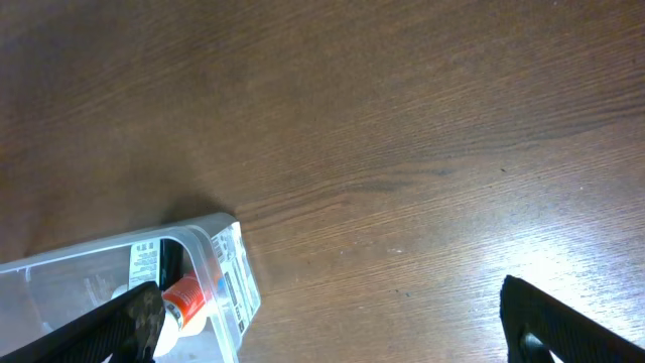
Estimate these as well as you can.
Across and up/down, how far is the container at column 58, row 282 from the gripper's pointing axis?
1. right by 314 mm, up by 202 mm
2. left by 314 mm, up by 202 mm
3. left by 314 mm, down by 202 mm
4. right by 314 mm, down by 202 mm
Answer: 3.
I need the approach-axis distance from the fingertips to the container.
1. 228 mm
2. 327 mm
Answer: 1.
